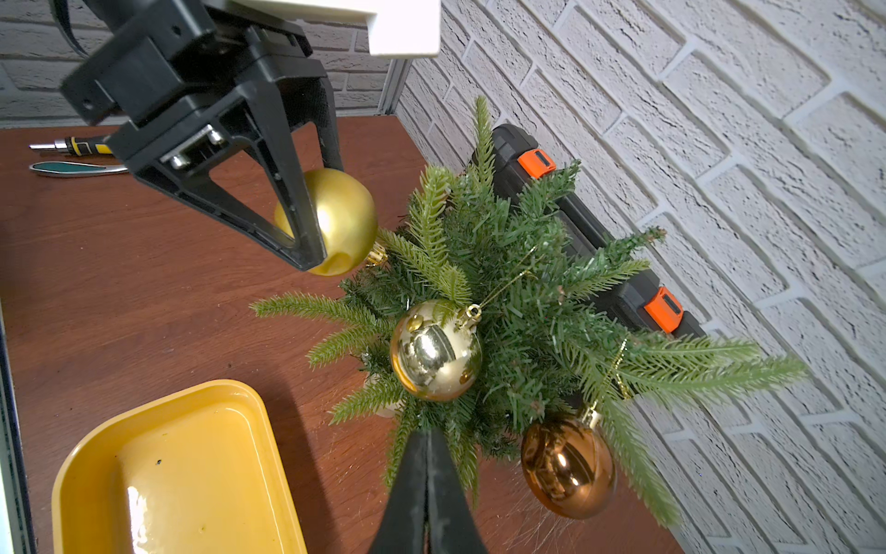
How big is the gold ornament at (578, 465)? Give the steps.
True size: about 4.7 cm
Opposite edges: (526, 481), (611, 456)
Size in pixels = sqrt((611 - 526)^2 + (481 - 456)^2) = 89 px
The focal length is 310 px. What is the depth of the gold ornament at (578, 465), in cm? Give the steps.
Distance from the camera = focal length * true size / size in pixels = 310 * 4.7 / 89 = 16.4 cm
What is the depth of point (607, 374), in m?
0.19
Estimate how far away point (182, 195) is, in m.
0.14
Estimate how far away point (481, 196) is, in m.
0.19
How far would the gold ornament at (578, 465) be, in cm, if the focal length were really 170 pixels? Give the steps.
Distance from the camera = focal length * true size / size in pixels = 170 * 4.7 / 89 = 9.0 cm
